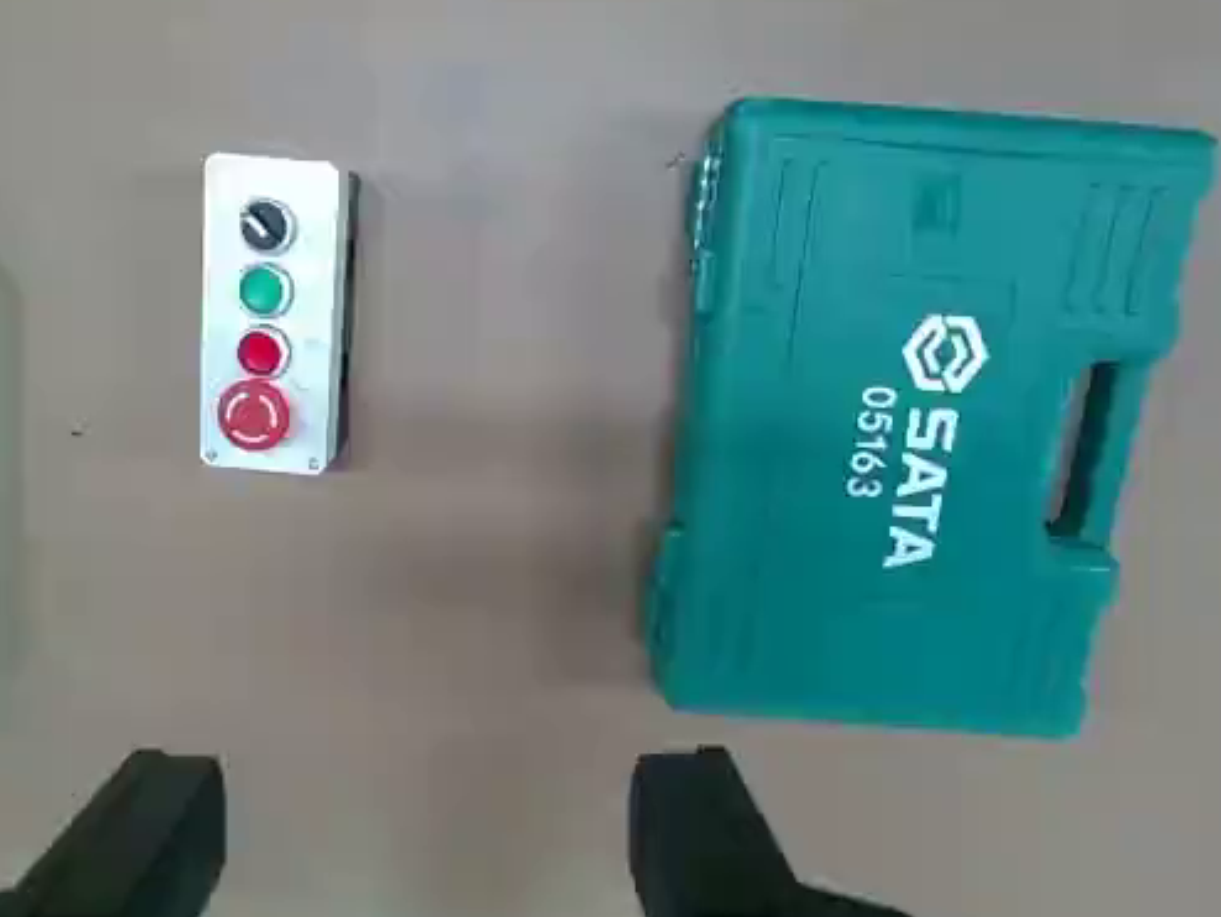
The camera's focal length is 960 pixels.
Input: What depth does the camera see the green case at pixel <858, 668> at? I need it in cm. Reply in plain English.
Output: 55.1 centimeters, roughly.
Input: What depth does the camera see the smaller red button at pixel <263, 354> at? I need it in cm. Reply in plain English.
Output: 51.4 centimeters, roughly.
Input: What depth does the camera see the red emergency stop button at pixel <253, 416> at? I need it in cm. Reply in plain English.
Output: 51.9 centimeters, roughly.
Input: What depth does the camera see the white button box at pixel <221, 307> at? I need it in cm. Reply in plain English.
Output: 51.5 centimeters, roughly.
Input: width of the white button box at pixel <221, 307>? I need it in cm. Reply in plain English.
Output: 8.0 centimeters, roughly.
Input: Before I go further, how long is the white button box at pixel <221, 307>? I need it in cm. Reply in plain English.
Output: It's 16.7 centimeters long.
